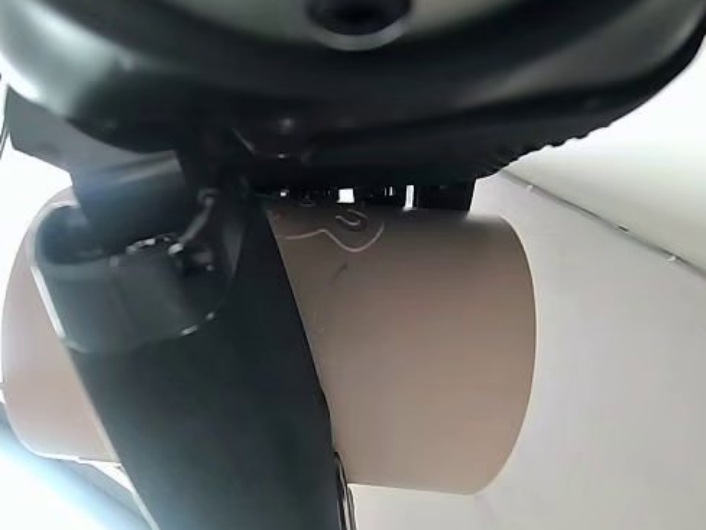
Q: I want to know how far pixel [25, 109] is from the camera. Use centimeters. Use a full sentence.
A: The distance from the camera to pixel [25, 109] is 5.3 cm.
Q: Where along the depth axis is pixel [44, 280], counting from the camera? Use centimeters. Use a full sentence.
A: From the viewpoint of this photo, pixel [44, 280] is 5.3 cm away.
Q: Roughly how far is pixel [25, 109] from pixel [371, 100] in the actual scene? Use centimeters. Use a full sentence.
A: The Euclidean distance from pixel [25, 109] to pixel [371, 100] measures 4.2 cm.
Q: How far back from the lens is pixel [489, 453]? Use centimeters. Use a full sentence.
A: Pixel [489, 453] lies at roughly 9.2 cm from the camera.
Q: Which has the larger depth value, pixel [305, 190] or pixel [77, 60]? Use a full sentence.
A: Given pixel [305, 190] and pixel [77, 60], the farther one from the lens is pixel [305, 190].
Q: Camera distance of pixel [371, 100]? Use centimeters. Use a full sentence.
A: The camera is separated from pixel [371, 100] by 5.2 cm.
